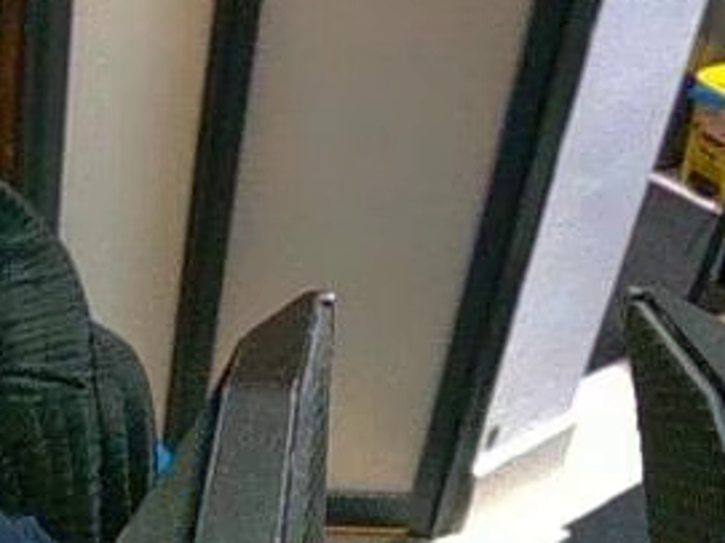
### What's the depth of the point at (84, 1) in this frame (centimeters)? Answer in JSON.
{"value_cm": 82.4}

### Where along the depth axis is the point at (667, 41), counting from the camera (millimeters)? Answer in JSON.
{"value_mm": 1099}

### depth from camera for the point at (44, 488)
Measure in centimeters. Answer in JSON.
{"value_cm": 25.3}

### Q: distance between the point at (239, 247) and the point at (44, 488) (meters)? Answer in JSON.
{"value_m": 0.776}

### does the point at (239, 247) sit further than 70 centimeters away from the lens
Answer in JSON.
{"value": true}

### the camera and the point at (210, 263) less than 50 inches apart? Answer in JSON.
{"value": true}

